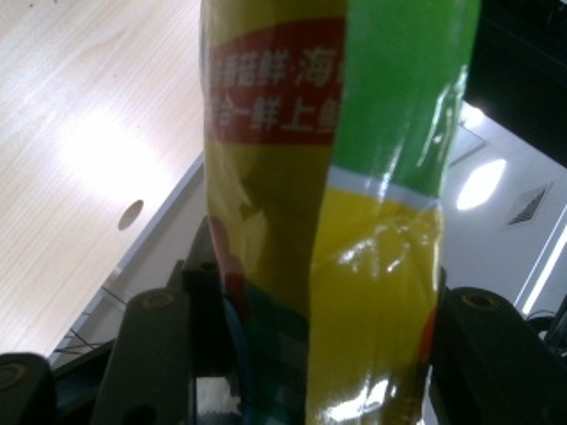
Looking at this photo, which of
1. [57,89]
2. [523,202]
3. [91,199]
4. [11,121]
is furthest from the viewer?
[523,202]

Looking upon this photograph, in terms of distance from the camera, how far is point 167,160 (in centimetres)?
51.6

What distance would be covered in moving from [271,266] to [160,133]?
42.4cm

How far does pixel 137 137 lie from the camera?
40.3cm

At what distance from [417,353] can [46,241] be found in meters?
0.391

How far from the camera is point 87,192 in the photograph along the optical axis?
379 mm

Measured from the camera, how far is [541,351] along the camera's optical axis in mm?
62

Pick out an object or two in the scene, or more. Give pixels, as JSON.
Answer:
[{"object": "bag", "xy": [328, 220]}]

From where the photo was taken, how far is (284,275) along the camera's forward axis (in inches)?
2.42

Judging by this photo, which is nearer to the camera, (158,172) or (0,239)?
(0,239)

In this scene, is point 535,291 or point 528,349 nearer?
point 528,349

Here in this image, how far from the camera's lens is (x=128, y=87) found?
0.333m

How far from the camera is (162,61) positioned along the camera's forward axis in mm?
356

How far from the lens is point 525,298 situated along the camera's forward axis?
188.0 centimetres

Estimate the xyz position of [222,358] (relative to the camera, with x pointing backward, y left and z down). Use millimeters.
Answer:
(-77, 12, 30)

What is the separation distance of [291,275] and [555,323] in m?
1.533

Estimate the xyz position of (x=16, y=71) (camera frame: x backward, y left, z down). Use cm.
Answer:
(-21.8, 15.9, -8.4)

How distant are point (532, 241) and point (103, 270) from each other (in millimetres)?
2075
